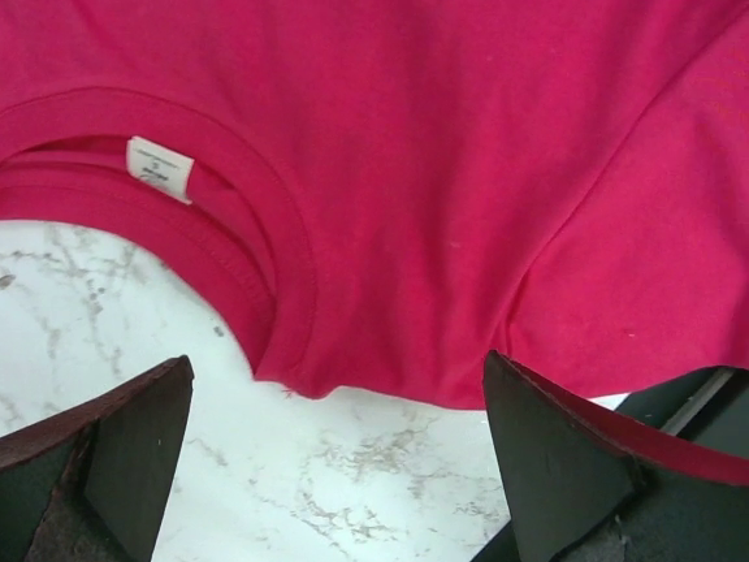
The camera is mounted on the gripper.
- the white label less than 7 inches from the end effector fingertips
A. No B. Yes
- B.
